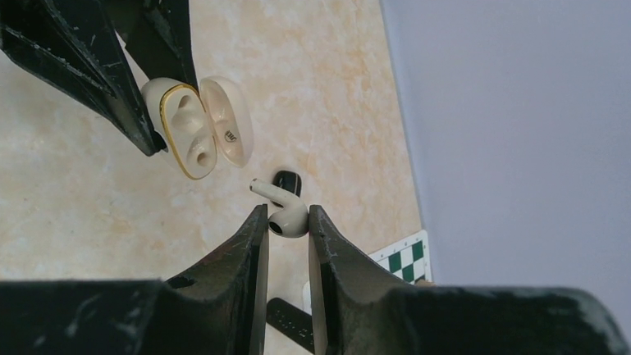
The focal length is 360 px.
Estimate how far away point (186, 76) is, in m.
0.175
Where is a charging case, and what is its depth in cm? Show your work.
Position in the image: (201, 120)
Edges: (160, 134), (247, 107)
Span in pixels = √((247 - 160)² + (134 - 107)²) = 91 px
Physical span ≈ 4.2 cm
Depth = focal length × physical span / span in pixels = 360 × 4.2 / 91 = 16.6 cm
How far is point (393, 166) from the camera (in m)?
0.680
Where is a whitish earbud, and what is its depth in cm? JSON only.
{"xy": [288, 224], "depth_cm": 14.0}
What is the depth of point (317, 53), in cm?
56.4
